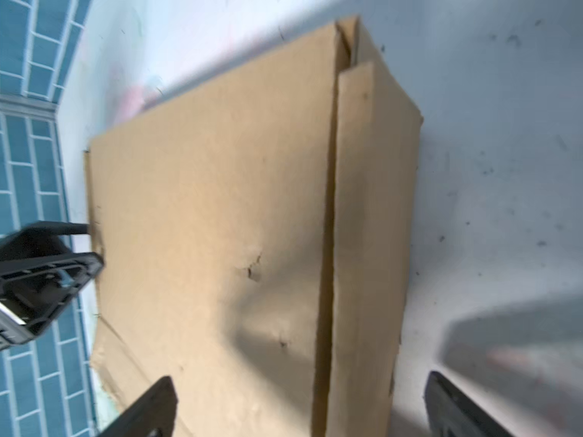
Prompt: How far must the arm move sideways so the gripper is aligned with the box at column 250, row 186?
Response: 0.6 inches left

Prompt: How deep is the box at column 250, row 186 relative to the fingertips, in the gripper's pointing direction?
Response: approximately 1.1 inches

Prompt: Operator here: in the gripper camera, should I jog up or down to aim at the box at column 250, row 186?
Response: up

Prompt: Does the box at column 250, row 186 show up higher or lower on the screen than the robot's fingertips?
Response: higher

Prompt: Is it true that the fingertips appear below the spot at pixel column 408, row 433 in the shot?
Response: no

